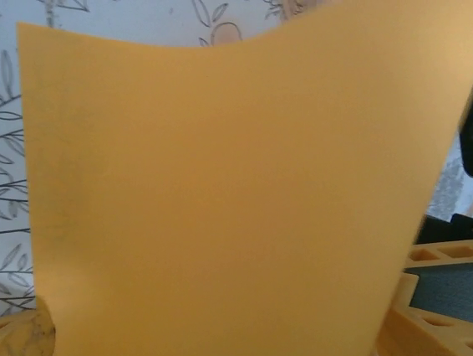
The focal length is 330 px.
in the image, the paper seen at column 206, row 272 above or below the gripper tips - above
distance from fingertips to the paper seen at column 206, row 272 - 17mm
